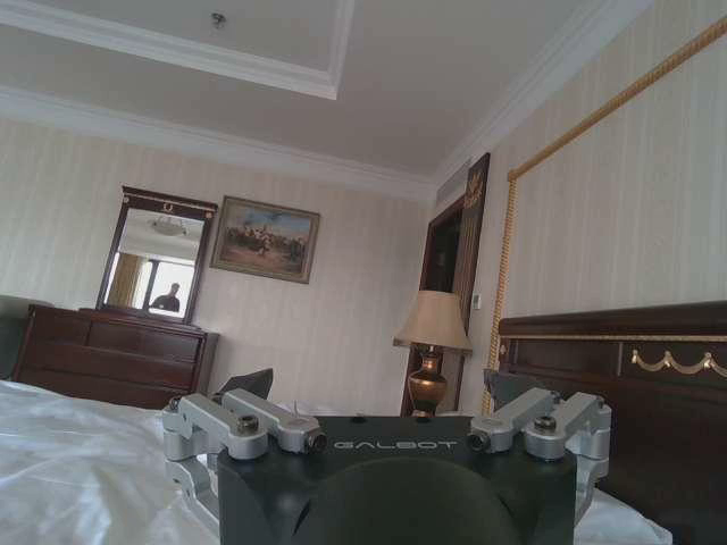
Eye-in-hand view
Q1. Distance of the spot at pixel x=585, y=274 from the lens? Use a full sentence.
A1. The camera is separated from the spot at pixel x=585, y=274 by 1.59 m.

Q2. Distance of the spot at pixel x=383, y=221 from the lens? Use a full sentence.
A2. The camera is separated from the spot at pixel x=383, y=221 by 3.85 m.

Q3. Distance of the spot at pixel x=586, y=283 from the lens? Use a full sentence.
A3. The camera is separated from the spot at pixel x=586, y=283 by 1.57 m.

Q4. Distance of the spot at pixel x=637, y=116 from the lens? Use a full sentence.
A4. The camera is separated from the spot at pixel x=637, y=116 by 1.47 m.

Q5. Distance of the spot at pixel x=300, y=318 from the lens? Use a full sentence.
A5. The camera is separated from the spot at pixel x=300, y=318 by 3.64 m.

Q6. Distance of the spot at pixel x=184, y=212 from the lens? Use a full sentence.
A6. The camera is separated from the spot at pixel x=184, y=212 by 3.56 m.

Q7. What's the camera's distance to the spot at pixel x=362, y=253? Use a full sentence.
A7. The spot at pixel x=362, y=253 is at a depth of 3.79 m.

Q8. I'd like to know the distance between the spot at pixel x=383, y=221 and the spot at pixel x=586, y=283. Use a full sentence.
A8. The straight-line distance between the spot at pixel x=383, y=221 and the spot at pixel x=586, y=283 is 2.40 m.

